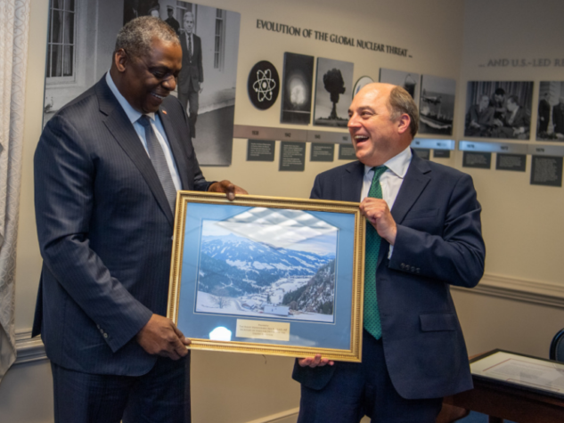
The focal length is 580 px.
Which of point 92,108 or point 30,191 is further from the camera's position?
point 30,191

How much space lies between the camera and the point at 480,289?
5.67 m

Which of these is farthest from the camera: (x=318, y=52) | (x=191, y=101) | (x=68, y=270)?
(x=318, y=52)

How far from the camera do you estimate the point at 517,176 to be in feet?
18.0

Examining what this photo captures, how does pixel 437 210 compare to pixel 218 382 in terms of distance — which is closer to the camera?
pixel 437 210

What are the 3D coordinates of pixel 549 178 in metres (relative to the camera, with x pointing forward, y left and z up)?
(5.32, -2.43, 0.30)

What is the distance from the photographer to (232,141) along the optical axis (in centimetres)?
392

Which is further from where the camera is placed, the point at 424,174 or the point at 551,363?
the point at 551,363

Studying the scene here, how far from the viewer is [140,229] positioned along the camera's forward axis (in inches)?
85.7

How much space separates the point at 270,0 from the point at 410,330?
2.71 m

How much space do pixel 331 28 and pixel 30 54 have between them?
2355 millimetres

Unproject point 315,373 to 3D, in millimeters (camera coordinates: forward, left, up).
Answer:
(2326, -135, -648)

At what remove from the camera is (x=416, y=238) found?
216 centimetres

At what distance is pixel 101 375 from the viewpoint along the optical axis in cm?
217

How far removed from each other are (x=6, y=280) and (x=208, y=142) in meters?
1.51

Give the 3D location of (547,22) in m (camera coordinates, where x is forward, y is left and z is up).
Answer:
(5.29, -2.40, 1.71)

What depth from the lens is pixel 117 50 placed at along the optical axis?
7.25 ft

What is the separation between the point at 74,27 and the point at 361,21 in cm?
246

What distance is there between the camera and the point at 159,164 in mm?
2306

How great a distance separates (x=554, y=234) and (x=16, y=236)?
4500 mm

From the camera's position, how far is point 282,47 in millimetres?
4164

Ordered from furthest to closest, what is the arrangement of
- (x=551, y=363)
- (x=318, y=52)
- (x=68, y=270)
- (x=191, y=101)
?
1. (x=318, y=52)
2. (x=191, y=101)
3. (x=551, y=363)
4. (x=68, y=270)

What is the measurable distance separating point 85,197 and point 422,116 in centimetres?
398
